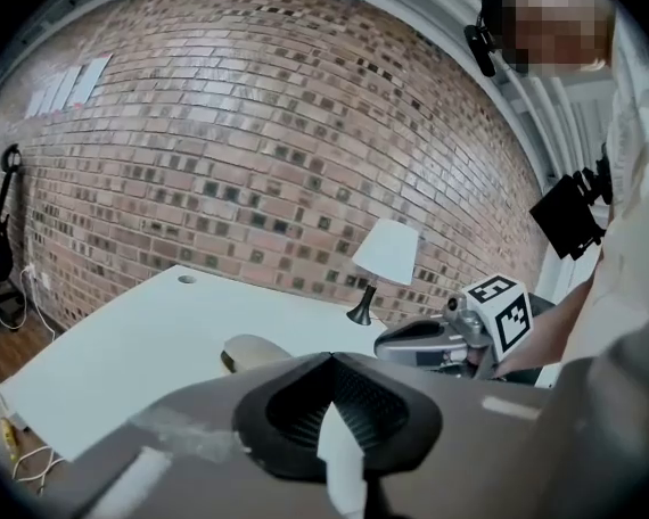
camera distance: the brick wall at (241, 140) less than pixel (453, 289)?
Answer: yes
